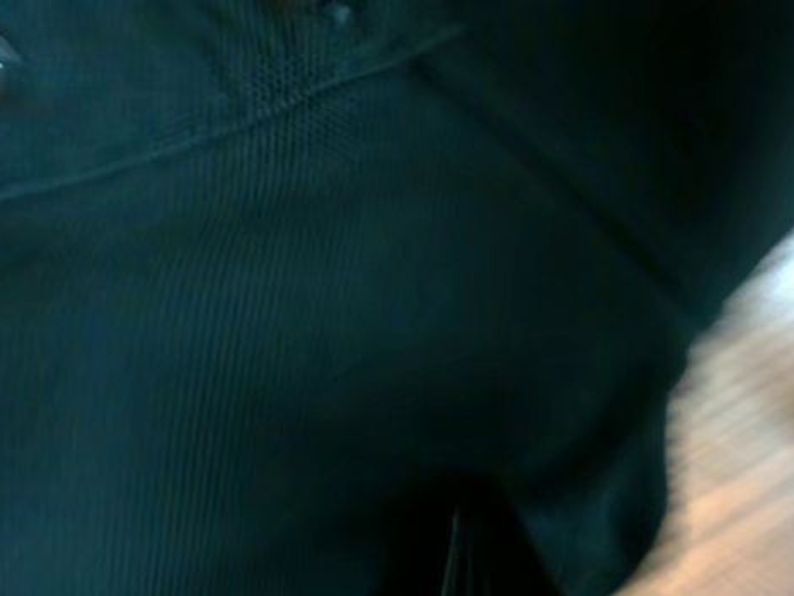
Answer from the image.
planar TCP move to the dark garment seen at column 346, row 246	3.1cm left and 2.5cm up
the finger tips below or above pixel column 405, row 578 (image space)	above
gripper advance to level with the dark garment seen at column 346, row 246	6.0cm
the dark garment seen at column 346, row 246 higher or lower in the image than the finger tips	higher
